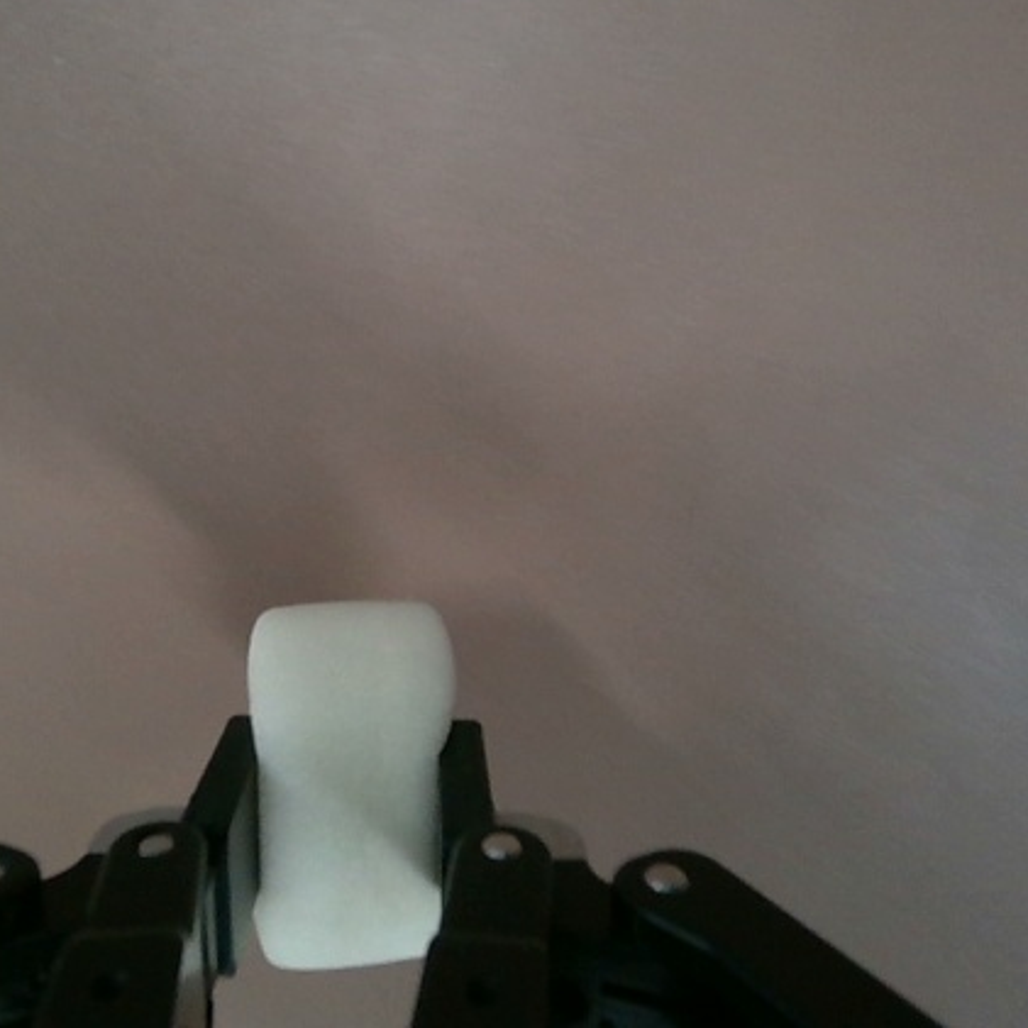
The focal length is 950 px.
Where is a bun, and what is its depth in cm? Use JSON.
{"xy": [347, 780], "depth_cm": 14.3}
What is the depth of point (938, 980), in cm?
21.8
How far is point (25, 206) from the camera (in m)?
0.220
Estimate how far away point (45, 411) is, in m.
0.230
